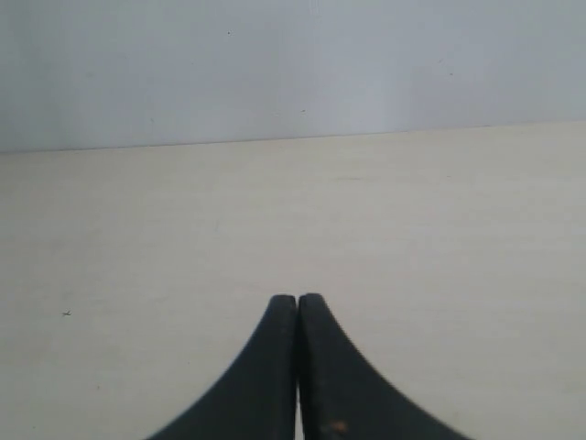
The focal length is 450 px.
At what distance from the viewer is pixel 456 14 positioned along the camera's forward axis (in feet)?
1.875

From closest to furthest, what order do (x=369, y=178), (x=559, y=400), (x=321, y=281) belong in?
1. (x=559, y=400)
2. (x=321, y=281)
3. (x=369, y=178)

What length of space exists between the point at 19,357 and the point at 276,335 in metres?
0.345

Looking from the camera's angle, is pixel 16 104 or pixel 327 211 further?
pixel 16 104

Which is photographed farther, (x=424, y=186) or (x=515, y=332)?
(x=424, y=186)

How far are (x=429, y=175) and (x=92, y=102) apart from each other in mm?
491

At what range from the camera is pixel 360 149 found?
616 mm

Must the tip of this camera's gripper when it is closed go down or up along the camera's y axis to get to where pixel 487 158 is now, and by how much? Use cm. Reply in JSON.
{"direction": "up", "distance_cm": 8.7}

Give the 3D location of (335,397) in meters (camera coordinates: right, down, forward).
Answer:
(0.007, 0.031, 0.072)

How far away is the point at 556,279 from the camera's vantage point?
36.6cm

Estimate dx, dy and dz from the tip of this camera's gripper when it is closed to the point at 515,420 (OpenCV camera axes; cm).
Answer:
(12.8, 9.3, 14.5)

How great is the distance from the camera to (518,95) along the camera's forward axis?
1.999ft

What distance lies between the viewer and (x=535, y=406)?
271mm

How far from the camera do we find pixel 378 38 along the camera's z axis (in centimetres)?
59.3

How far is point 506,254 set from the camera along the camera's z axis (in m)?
0.396

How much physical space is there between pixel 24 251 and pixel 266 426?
50.8 centimetres

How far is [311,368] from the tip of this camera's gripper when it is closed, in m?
0.037

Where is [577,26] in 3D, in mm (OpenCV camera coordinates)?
(355, -218, 566)

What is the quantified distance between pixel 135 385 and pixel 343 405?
0.291 metres

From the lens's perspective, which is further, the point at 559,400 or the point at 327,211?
the point at 327,211

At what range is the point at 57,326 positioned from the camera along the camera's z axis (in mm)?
378

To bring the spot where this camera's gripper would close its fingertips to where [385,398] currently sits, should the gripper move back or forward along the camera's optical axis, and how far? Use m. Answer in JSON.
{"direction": "back", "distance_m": 0.048}

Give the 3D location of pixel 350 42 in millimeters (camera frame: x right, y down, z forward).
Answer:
(77, -210, 599)

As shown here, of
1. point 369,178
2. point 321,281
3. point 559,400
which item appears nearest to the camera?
point 559,400

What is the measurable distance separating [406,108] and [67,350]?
49.9 cm

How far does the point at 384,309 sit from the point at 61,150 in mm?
587

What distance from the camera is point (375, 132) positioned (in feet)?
2.144
